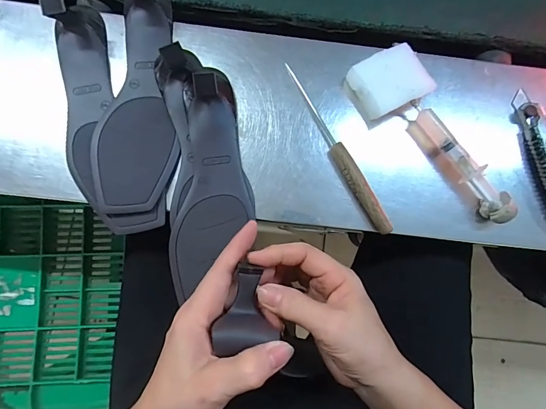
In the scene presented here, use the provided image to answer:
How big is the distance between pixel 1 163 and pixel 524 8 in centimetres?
59.3

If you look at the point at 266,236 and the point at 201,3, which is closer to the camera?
the point at 201,3

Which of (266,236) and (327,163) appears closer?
(327,163)

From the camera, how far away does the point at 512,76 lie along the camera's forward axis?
0.372 m

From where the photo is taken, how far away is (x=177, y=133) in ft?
1.179

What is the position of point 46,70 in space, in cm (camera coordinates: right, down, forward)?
(-22.4, -13.4, 37.3)

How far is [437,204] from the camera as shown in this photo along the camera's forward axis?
35.7 centimetres

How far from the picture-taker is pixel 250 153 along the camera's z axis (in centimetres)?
36.0

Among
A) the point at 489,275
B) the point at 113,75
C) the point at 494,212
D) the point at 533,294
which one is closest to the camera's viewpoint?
the point at 494,212

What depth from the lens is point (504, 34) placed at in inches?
15.61

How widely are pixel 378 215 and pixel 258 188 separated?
0.122 m

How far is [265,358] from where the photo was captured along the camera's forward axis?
0.228m

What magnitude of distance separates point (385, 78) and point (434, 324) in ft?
0.956

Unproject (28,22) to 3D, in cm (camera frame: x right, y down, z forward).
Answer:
(-24.8, -18.6, 38.3)

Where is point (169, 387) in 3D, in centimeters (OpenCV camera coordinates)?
(-6.8, 12.3, 24.4)

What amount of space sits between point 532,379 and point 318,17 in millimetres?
1320

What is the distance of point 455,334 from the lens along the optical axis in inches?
16.42

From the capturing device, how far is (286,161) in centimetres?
36.1

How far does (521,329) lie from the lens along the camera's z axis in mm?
1111

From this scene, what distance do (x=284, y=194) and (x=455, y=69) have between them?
0.230 metres

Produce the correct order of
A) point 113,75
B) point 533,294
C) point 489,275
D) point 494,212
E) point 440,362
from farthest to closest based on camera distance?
1. point 489,275
2. point 533,294
3. point 440,362
4. point 113,75
5. point 494,212

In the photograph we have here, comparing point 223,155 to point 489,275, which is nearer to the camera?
point 223,155

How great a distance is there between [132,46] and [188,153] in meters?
0.127
